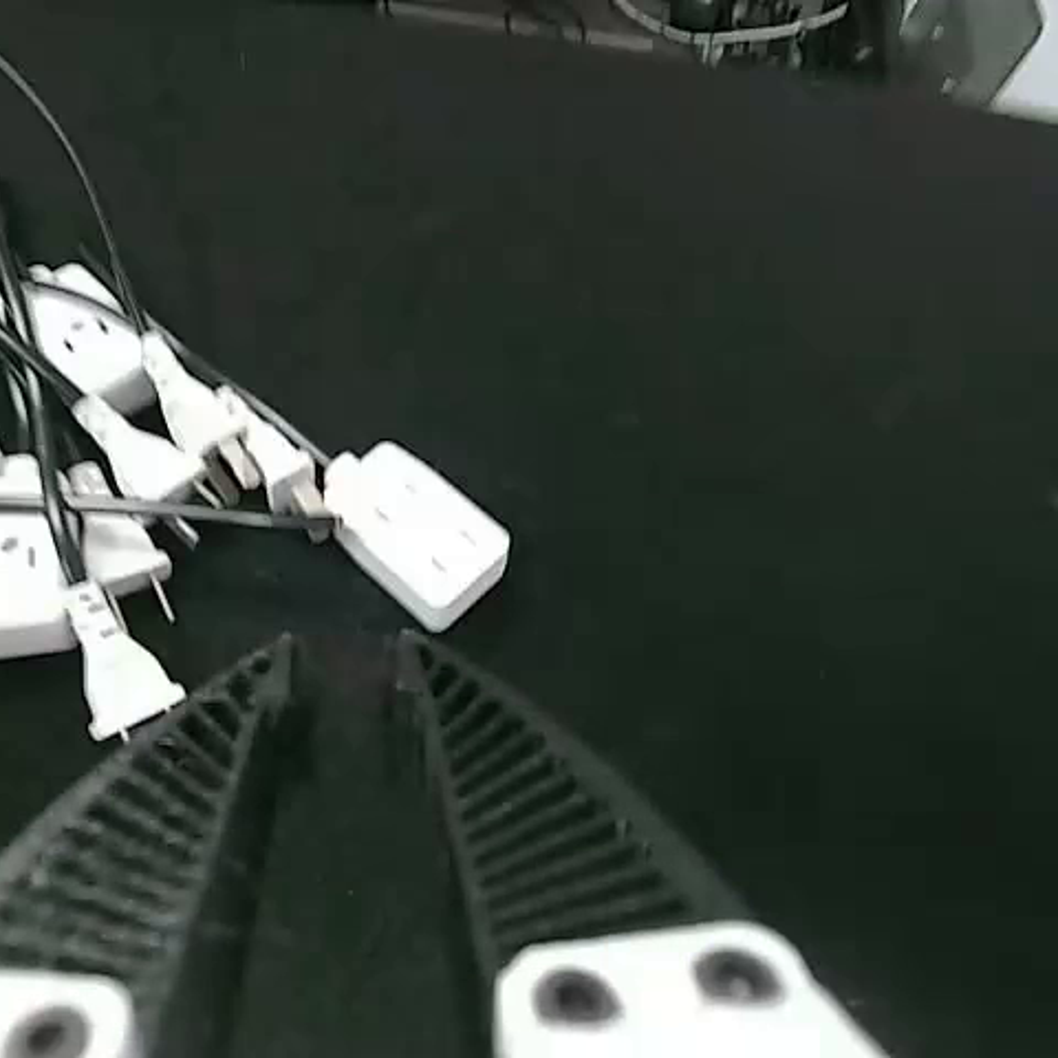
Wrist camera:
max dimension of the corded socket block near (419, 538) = 1.9 in.
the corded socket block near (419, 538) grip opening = 1.1 in.
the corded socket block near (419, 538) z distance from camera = 9.3 in.
